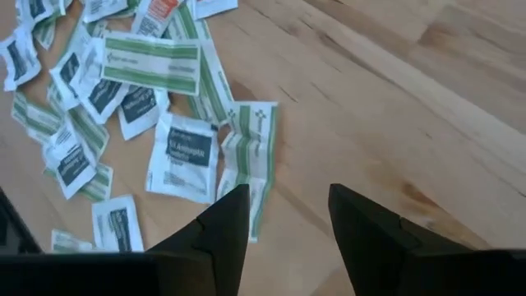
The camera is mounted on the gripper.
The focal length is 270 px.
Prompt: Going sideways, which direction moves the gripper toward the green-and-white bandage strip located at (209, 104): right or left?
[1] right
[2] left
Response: [2] left

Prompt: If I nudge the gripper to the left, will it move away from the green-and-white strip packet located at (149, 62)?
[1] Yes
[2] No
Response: [2] No

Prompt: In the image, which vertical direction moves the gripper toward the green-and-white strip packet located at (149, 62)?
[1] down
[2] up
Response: [2] up

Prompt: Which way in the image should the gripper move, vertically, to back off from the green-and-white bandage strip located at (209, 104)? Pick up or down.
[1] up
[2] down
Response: [2] down

